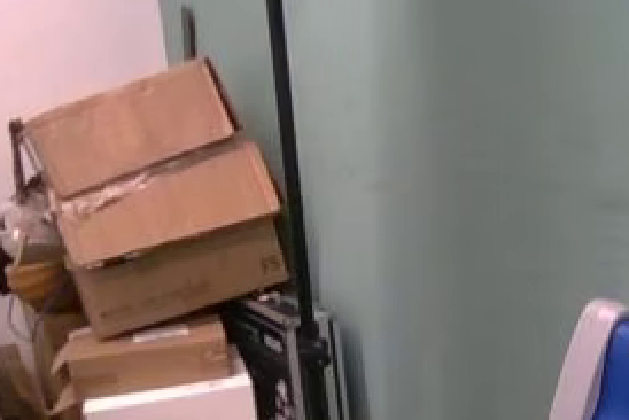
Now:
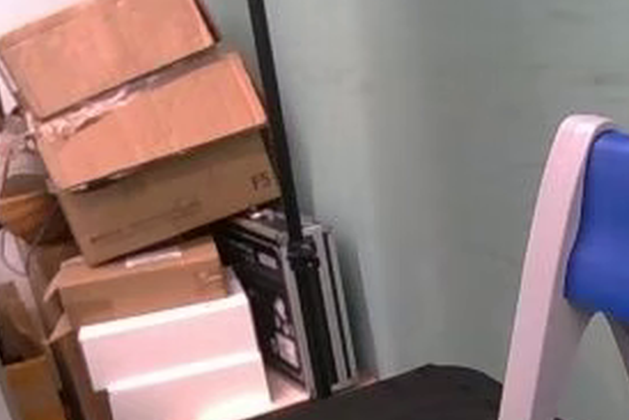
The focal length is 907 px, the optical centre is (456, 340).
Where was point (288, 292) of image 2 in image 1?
[290, 375]
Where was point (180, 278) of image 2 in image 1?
[185, 356]
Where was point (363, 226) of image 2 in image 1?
[369, 317]
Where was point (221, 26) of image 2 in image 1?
[242, 116]
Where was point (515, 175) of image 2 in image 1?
[521, 284]
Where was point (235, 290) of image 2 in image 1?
[238, 370]
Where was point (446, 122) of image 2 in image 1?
[456, 228]
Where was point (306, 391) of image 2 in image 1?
out of view
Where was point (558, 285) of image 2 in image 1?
out of view
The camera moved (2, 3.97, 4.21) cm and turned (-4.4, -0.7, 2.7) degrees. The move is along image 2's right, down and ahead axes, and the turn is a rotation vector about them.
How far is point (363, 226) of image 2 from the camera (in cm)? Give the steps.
Same point in image 1: (369, 317)
Lens distortion: small
Without the rotation = (369, 317) rotated by (4.4, 0.7, -2.7) degrees = (377, 251)
Parallax in y = 251 - 226 = 25 px
Pixels from centre = 251 - 340 = -89 px
Depth = (focal length × move down - pixels from centre × move ahead) / parallax = (907 × 3.97 - (-89) × 4.21) / 25 = (3600.79 - (-374.69)) / 25 = 3975.48 / 25 = 159.0 cm
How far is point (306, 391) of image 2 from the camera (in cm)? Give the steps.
Same point in image 1: out of view, so can't triangulate
Depth ≈ 173.7 cm
